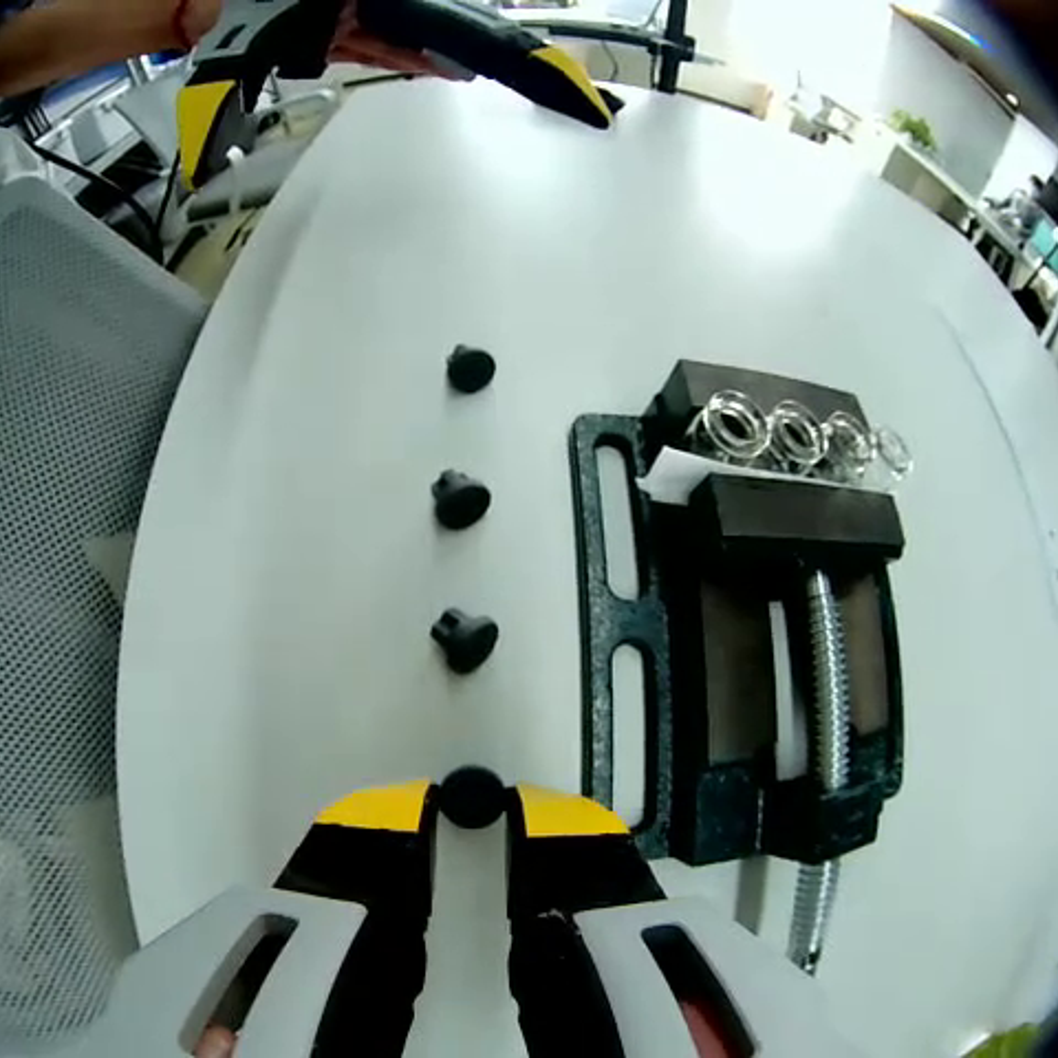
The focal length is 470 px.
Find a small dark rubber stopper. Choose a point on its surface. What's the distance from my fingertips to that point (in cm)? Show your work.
Where the fingertips would meet: pixel (476, 775), depth ~ 12.5 cm
Small dark rubber stopper: pixel (468, 638), depth ~ 13.1 cm
Ahead = object depth - fingertip depth = 13.1 - 12.5 = 0.6 cm
Right of the fingertips ~ -0.2 cm
Down from the fingertips ~ -4.0 cm
Total distance = sqrt(ahead**2 + right**2 + down**2) = sqrt(0.6**2 + (-0.2)**2 + (-4.0)**2) = 4.0 cm
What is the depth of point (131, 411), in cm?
18.2
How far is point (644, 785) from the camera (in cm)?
12.4
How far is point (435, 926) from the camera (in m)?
0.114
